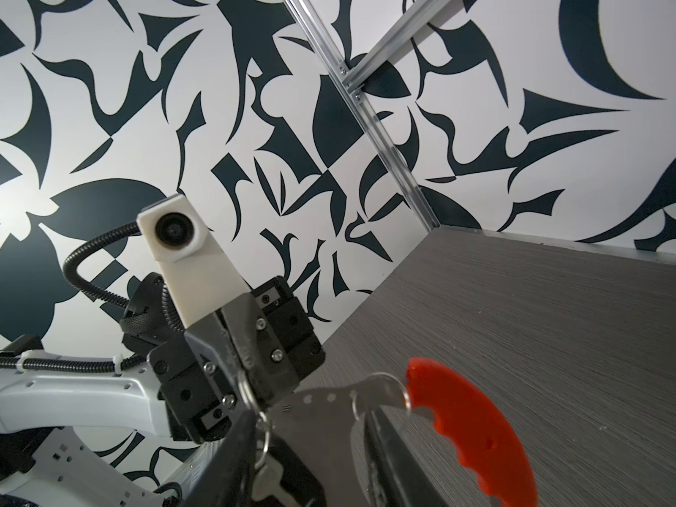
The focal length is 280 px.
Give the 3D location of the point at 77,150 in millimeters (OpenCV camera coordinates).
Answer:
(-522, -194, 521)

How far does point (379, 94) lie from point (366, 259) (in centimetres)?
38.1

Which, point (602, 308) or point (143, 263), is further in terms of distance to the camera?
point (143, 263)

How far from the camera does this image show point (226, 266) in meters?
0.17

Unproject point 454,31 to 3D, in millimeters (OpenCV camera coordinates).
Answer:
(166, -302, 434)

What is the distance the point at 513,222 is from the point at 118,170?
813mm

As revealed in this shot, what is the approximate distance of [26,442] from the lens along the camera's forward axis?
0.28 m

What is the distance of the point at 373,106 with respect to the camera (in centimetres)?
69.2

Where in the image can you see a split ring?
(260,432)

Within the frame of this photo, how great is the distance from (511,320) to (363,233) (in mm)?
408

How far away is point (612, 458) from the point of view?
0.29m

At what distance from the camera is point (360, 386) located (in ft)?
0.41

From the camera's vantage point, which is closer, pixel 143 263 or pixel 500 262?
pixel 500 262

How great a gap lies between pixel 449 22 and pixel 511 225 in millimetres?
370

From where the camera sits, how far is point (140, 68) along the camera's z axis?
53.9cm

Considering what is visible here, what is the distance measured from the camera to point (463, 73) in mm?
470

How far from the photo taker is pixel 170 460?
0.69 m

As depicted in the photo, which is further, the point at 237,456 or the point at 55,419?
the point at 55,419
